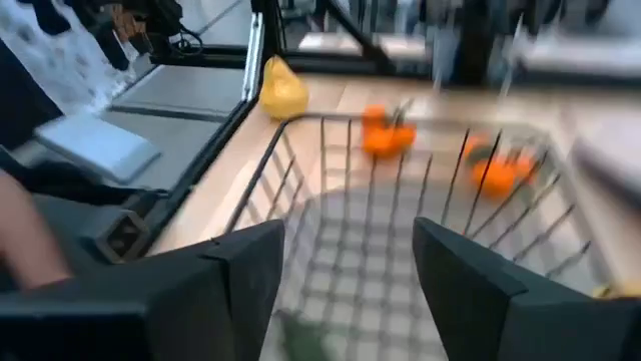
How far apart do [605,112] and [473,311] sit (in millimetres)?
597

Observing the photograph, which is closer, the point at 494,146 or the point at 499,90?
the point at 494,146

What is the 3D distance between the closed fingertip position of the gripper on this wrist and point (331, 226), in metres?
0.258

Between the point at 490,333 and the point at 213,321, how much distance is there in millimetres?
61

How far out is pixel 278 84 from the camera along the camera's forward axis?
488 millimetres

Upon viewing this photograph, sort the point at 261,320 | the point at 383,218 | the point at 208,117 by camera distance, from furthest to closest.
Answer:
the point at 208,117 → the point at 383,218 → the point at 261,320

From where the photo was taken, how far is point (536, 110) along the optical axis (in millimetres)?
506

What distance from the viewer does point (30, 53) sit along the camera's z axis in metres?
1.906

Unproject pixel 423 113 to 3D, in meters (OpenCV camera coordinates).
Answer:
(0.167, -0.104, 0.517)

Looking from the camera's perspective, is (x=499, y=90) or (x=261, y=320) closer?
(x=261, y=320)

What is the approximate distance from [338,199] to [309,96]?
0.253 metres

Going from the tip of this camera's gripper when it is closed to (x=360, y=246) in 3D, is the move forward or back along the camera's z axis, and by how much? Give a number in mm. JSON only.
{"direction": "forward", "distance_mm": 234}

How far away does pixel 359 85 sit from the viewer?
0.591m

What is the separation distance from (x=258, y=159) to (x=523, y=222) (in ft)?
1.102

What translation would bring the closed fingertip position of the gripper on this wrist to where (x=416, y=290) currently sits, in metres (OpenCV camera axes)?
(0.082, 0.087, 0.196)

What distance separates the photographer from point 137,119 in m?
2.197

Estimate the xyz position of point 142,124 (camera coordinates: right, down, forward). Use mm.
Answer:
(-1180, -361, 2149)

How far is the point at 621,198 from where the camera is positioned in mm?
355

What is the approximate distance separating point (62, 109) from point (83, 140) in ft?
6.735

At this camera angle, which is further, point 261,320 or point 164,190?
point 164,190

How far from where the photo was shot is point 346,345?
0.898 feet

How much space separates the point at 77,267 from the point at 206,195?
0.291 m

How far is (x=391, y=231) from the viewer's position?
0.353 meters

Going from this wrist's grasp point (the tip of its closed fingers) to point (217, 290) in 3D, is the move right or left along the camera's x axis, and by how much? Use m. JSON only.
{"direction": "left", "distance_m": 0.029}

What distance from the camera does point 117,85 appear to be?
2.601 m

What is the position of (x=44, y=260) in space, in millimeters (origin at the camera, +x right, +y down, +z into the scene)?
(-427, 127, 497)

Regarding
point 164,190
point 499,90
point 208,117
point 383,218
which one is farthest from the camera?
point 208,117
